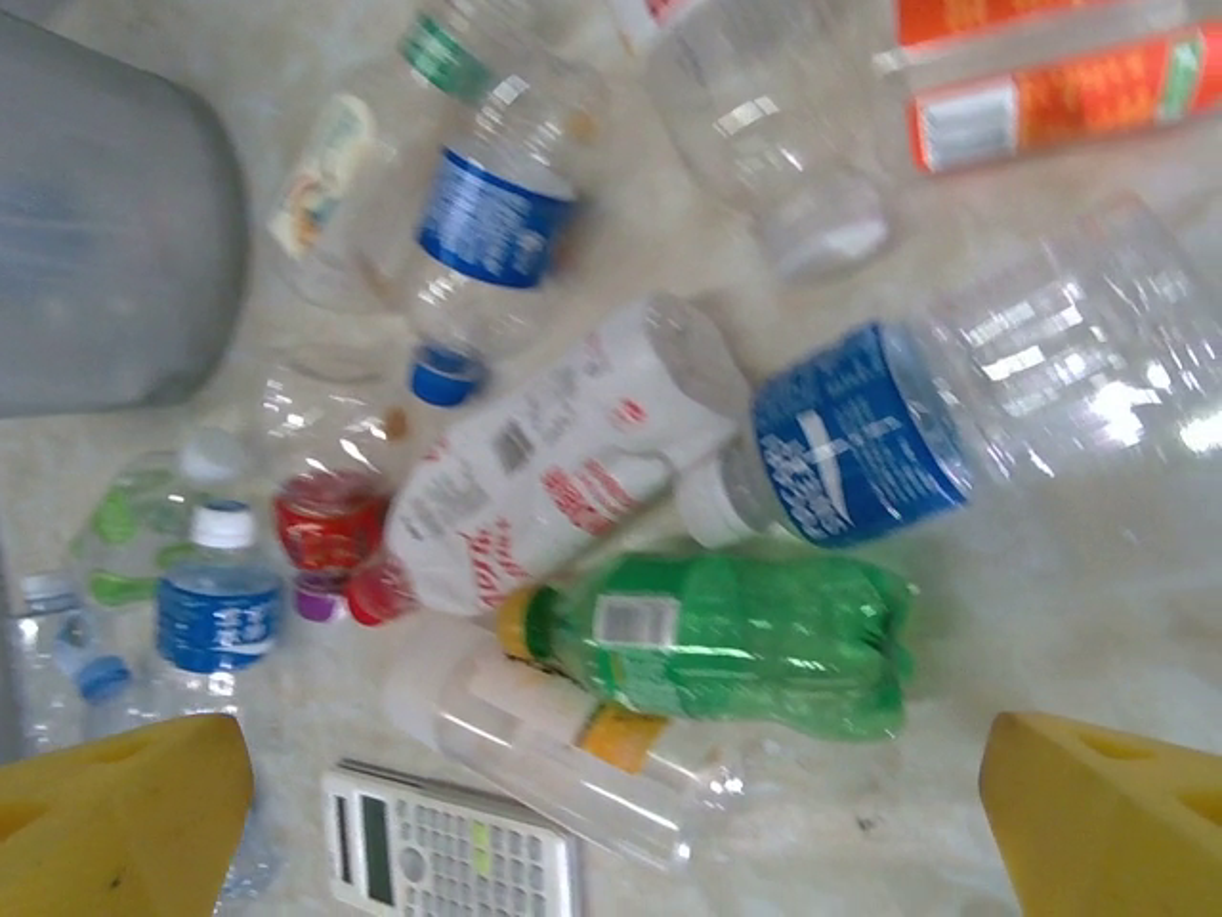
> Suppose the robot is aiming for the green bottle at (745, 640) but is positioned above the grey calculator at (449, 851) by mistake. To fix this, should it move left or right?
right
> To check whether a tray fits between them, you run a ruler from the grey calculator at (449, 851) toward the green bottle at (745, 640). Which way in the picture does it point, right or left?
right
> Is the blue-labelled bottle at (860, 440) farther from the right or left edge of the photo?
left
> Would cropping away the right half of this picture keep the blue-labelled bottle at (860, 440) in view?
no
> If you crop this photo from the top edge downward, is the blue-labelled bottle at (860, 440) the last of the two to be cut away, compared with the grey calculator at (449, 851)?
no
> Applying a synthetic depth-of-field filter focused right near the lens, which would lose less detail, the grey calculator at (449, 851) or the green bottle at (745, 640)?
the green bottle
